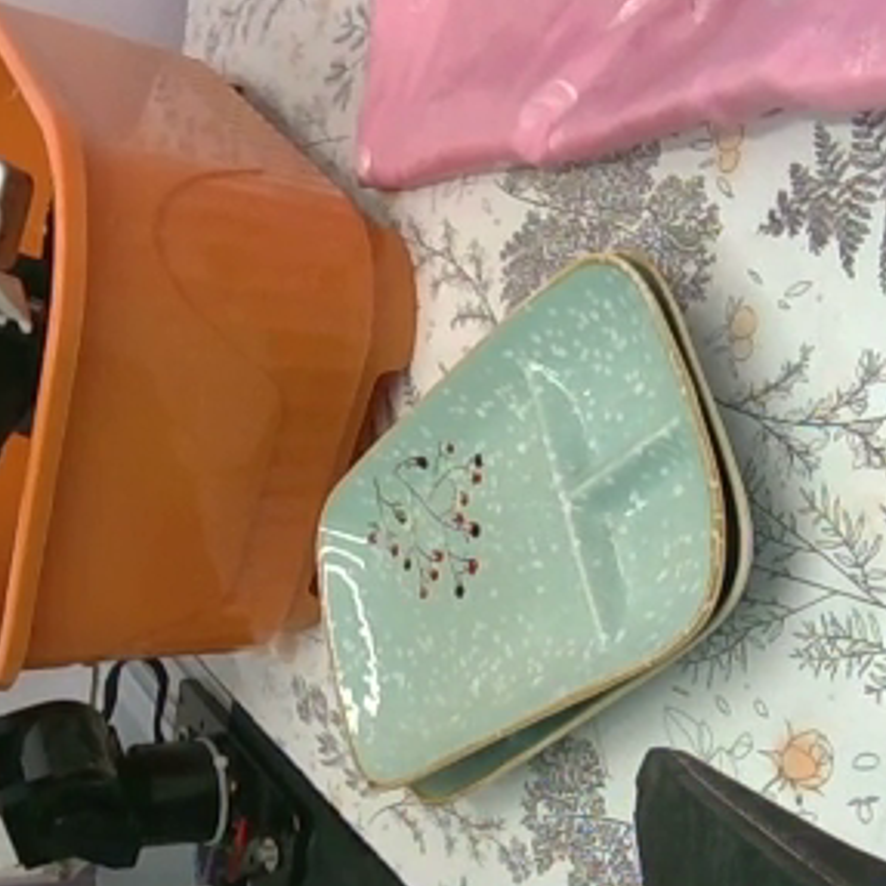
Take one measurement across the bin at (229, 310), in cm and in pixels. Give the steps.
True size ≈ 32.9 cm
Edge pixels: (167, 49), (189, 651)
Apparent size = √((189 - 167)² + (651 - 49)²) = 602 px
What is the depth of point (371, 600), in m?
0.510
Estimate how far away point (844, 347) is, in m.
0.337
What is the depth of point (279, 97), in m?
0.678
